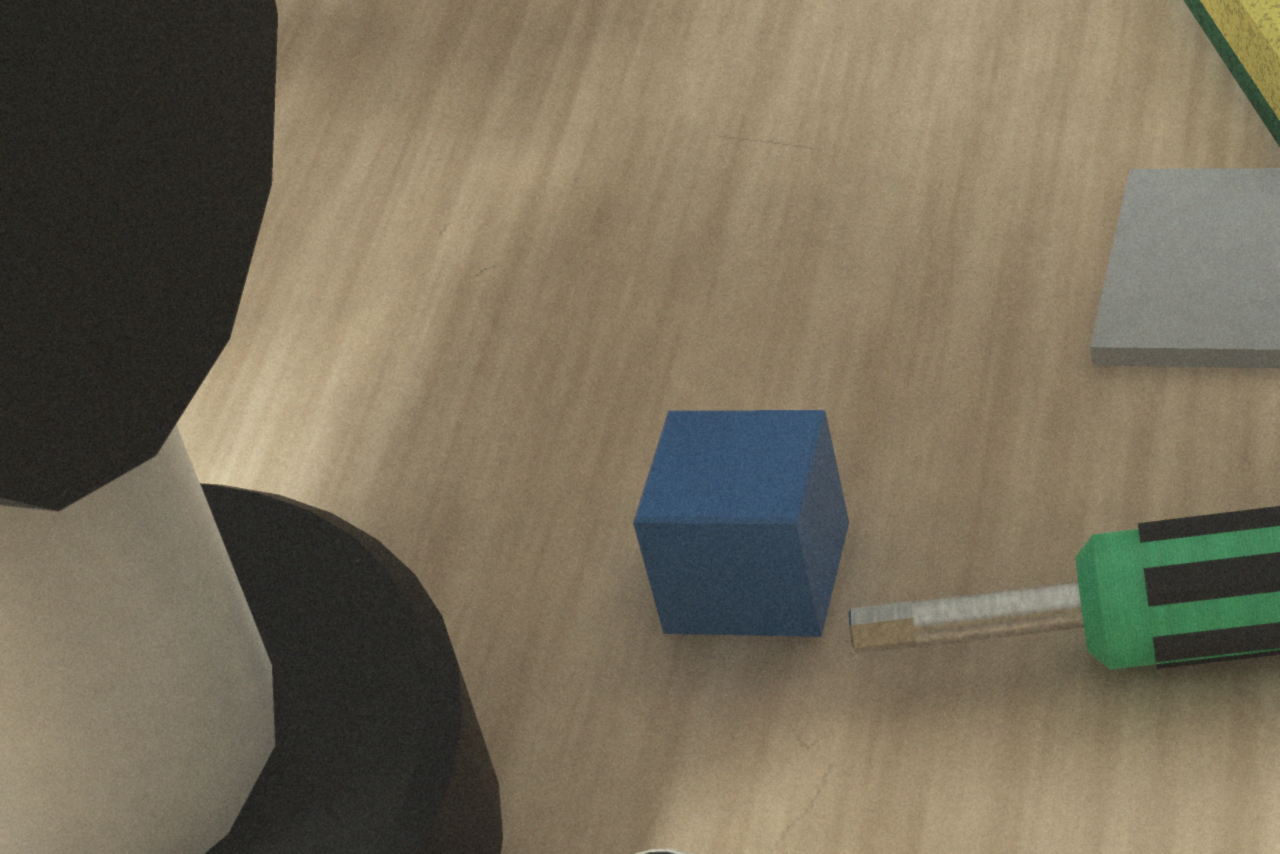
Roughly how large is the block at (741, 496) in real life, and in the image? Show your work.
Real size: about 3.6 cm
Edge pixels: (741, 410), (741, 634)
Apparent size = 634 - 410 = 224 px
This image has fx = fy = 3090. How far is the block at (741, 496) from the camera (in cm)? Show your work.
Distance = focal length * real size / apparent size = 3090 * 3.6 / 224 = 49.7 cm
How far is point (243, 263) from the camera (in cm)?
40.1
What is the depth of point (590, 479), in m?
0.538
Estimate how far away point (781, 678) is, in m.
0.493
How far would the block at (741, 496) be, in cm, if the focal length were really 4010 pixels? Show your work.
Distance = focal length * real size / apparent size = 4010 * 3.6 / 224 = 64.4 cm
